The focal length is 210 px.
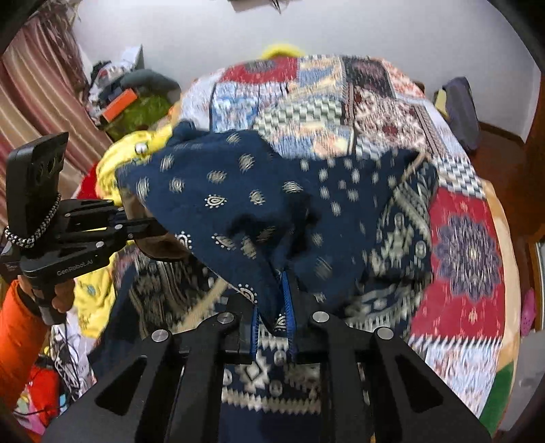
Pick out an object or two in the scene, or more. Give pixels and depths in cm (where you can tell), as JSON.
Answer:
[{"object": "patchwork quilt", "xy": [391, 102], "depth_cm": 36.7}, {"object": "orange sleeve", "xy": [17, 337]}, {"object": "navy patterned garment", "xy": [258, 204]}]

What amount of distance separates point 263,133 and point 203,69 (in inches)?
48.70

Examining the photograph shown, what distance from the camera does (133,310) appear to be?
22.3 centimetres

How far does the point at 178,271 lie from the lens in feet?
0.828

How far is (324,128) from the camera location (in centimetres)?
31.9

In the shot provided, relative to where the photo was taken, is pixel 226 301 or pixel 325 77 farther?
pixel 325 77

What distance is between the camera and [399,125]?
1.116 feet

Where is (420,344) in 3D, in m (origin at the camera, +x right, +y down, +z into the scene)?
(0.147, 0.113, 0.134)

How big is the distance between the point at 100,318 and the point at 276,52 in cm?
149.5

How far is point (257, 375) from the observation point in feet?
0.492

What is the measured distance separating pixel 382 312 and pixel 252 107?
0.537 meters

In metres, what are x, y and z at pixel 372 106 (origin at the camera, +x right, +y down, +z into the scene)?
(0.239, -0.266, 0.372)

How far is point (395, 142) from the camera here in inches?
12.78

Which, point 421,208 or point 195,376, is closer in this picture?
point 195,376

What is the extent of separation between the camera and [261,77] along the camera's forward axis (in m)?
0.514

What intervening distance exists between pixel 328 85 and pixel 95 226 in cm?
49.6

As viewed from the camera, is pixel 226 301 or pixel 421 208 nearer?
pixel 421 208

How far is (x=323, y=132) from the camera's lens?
312mm
